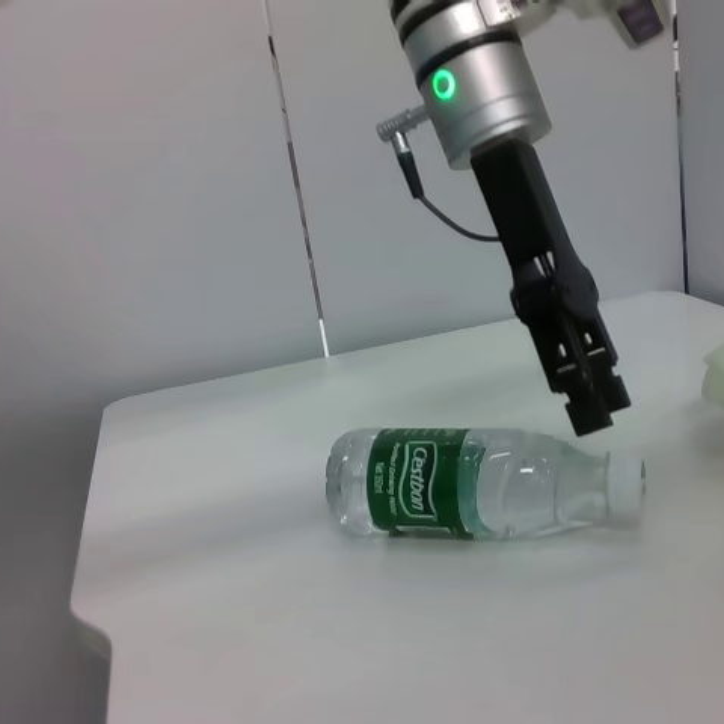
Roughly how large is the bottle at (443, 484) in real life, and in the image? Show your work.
True size ≈ 18.0 cm
Opposite edges: (326, 484), (643, 484)
Size in the image = 643 - 326 = 317 px
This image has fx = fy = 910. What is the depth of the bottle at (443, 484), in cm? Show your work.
Distance = focal length * true size / size in the image = 910 * 18.0 / 317 = 51.7 cm
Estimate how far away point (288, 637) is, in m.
0.45
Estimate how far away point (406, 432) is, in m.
0.54
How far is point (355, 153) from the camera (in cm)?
89.3
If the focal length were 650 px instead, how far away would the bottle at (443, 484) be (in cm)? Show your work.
Distance = focal length * true size / size in the image = 650 * 18.0 / 317 = 36.9 cm
